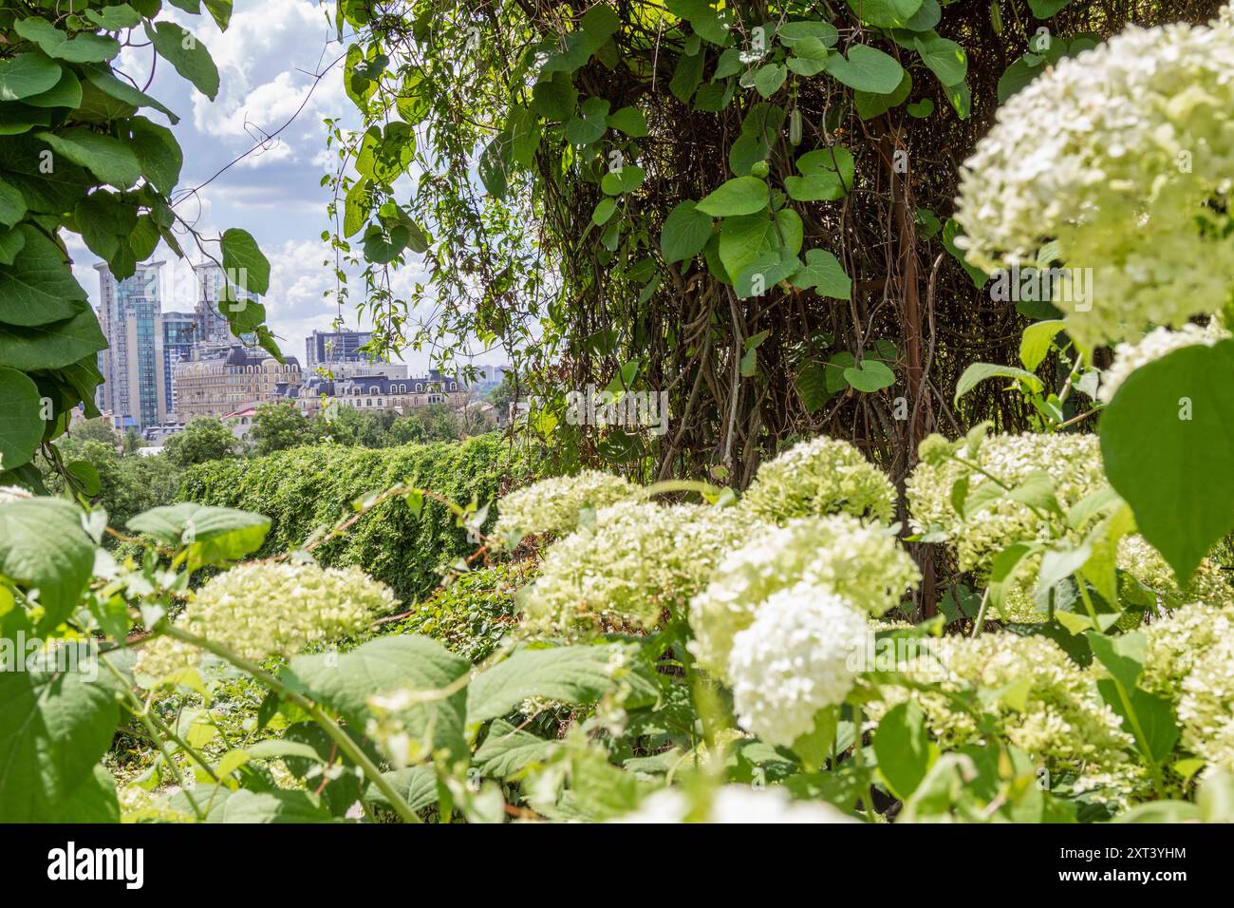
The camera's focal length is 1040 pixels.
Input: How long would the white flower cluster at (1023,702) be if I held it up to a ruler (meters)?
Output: 0.180 m.
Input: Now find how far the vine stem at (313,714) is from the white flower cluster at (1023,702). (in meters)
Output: 0.518 m.
